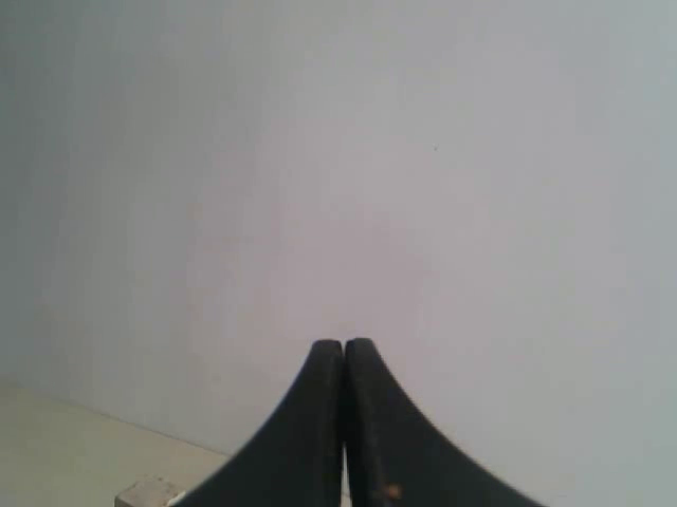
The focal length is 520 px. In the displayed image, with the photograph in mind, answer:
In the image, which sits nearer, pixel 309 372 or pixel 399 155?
pixel 309 372

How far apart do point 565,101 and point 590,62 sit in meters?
0.050

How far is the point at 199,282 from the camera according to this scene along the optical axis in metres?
0.849

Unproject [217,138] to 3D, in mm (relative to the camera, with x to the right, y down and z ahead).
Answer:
(-181, -144, 797)

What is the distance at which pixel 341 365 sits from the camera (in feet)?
0.342

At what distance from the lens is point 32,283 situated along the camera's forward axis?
97.4 centimetres

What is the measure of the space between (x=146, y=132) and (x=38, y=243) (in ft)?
1.042

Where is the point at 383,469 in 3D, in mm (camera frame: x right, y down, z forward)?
(6, 31, 69)

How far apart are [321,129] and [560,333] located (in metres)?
0.418

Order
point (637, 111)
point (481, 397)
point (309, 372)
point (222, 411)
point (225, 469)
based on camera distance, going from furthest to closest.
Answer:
1. point (222, 411)
2. point (481, 397)
3. point (637, 111)
4. point (309, 372)
5. point (225, 469)

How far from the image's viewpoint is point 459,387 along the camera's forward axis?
726 mm

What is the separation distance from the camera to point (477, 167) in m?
0.673

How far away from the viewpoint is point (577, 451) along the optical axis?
0.686 meters

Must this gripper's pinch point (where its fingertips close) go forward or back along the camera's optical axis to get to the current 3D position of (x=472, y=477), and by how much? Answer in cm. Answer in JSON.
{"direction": "back", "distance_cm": 5.3}

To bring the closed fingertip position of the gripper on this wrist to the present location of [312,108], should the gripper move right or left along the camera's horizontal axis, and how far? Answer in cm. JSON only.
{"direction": "left", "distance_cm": 3.5}

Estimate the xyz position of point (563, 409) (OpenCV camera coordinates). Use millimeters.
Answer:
(295, 229, 683)

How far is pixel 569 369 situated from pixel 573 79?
360 mm

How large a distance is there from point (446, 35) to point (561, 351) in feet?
1.405

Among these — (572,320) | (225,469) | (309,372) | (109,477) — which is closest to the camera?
(225,469)

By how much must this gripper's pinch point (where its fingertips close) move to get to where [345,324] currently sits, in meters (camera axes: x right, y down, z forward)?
(0.012, 0.102, 0.651)

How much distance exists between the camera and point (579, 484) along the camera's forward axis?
27.20 inches

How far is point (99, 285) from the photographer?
920 mm

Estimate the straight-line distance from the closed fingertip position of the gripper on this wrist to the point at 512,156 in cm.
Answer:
59.4

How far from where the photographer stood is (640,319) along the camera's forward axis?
0.636 meters

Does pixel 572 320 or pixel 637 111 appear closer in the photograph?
pixel 637 111

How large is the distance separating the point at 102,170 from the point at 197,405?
0.426 m
